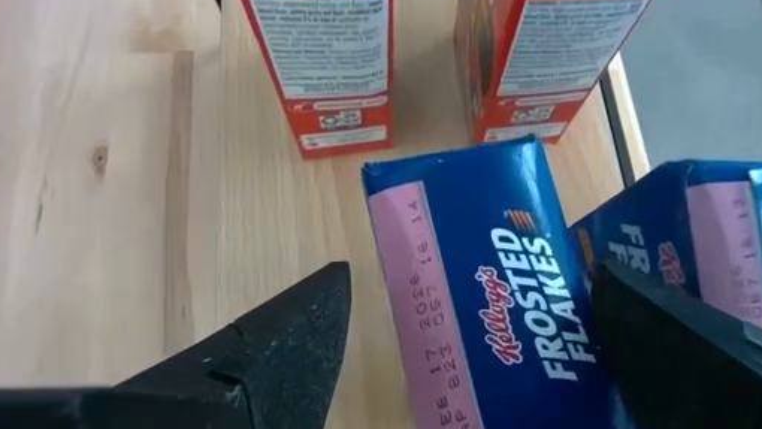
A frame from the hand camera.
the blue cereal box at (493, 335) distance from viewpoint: 4in
